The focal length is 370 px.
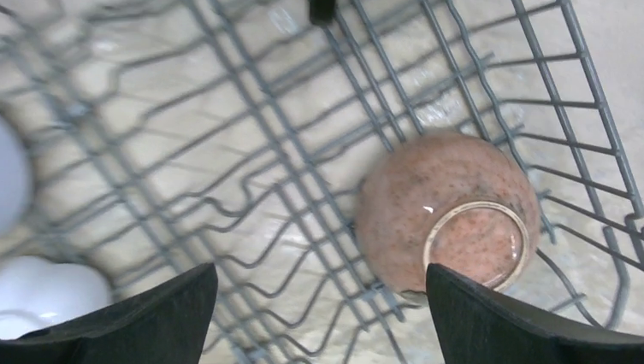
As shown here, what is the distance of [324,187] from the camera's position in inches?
11.04

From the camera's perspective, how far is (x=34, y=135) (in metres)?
0.263

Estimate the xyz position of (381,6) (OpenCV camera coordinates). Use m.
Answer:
(0.041, -0.122, 0.255)

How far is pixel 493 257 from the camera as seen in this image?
0.744 ft

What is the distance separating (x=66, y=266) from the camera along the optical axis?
27.2 cm

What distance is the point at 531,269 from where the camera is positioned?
1.030 feet

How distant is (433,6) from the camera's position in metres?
0.257

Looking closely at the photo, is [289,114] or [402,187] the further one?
[289,114]

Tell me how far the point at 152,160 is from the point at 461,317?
24.0 centimetres

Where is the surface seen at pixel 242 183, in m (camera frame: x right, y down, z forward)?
(-0.060, 0.001, 0.281)

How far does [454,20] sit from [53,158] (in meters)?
0.305

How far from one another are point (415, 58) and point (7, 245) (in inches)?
13.28

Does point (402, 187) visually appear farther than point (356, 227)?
No

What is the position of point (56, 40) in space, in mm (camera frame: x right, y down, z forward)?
(-180, -96, 249)

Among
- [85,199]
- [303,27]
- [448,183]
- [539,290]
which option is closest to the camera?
[448,183]

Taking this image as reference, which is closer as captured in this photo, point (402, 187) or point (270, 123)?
point (402, 187)

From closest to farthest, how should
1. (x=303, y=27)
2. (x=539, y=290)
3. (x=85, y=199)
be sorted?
(x=303, y=27) → (x=85, y=199) → (x=539, y=290)

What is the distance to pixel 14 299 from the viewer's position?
0.249 metres

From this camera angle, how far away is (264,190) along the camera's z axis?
0.284 m

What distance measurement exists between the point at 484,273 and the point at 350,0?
200 millimetres

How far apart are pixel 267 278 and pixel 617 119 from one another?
1.007ft

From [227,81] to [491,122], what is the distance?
19.9 centimetres

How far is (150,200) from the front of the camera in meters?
0.280
